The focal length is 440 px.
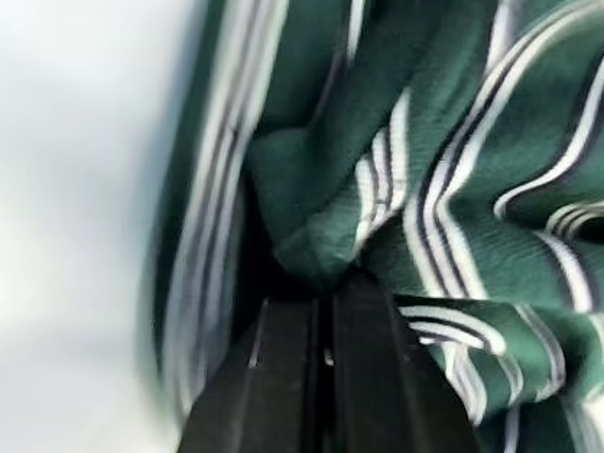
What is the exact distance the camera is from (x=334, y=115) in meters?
0.085

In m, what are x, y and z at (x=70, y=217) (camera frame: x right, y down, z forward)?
(-0.046, -0.002, 0.093)

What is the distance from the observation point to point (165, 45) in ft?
0.297

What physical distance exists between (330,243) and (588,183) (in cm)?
5.8

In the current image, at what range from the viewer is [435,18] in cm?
8.0

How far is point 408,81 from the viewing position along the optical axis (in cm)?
7.9

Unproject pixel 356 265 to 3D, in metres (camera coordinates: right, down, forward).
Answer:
(0.011, 0.008, 0.084)

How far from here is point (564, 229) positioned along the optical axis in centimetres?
9.5

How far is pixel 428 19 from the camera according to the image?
80mm

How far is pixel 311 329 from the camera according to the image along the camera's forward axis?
0.070 meters

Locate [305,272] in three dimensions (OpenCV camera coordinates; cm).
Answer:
(0.1, 0.9, 8.3)

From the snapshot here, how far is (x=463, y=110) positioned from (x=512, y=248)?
0.099ft

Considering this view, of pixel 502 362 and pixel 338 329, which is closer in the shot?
pixel 338 329

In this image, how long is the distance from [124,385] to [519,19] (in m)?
0.109

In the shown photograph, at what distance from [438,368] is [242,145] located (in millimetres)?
57

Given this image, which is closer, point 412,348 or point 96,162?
point 412,348

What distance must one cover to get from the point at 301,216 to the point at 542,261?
51mm

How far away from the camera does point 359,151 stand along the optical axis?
0.081 metres

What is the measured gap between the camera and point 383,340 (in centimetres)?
6.6

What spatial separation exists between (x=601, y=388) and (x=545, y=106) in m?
0.093
